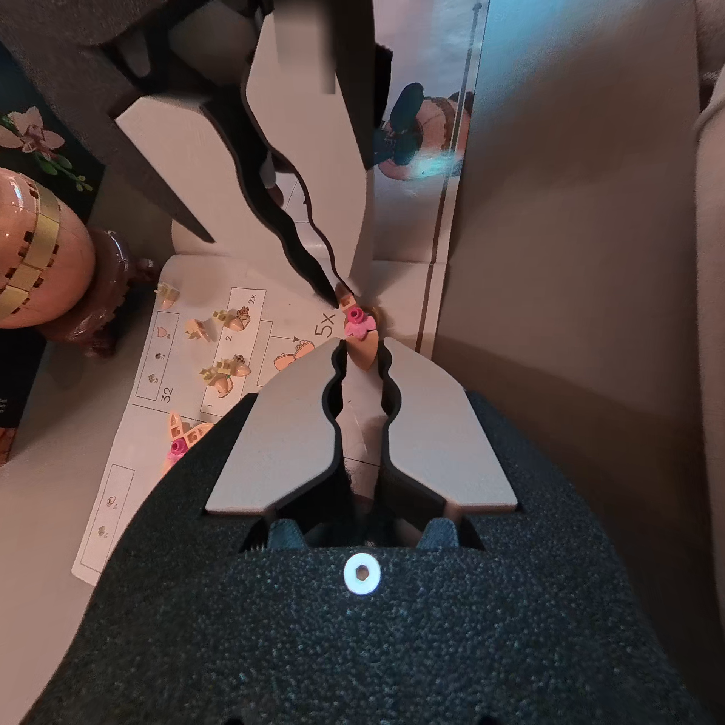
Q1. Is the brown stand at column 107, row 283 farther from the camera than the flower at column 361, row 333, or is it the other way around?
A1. The brown stand

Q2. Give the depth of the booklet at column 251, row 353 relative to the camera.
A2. 6.6in

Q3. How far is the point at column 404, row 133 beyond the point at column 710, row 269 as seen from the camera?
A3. 2.2in

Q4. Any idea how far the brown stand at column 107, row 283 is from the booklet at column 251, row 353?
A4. 3.9in

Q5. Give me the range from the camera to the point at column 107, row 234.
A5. 7.6in

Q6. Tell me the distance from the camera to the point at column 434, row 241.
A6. 5.9in

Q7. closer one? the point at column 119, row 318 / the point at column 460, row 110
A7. The point at column 460, row 110

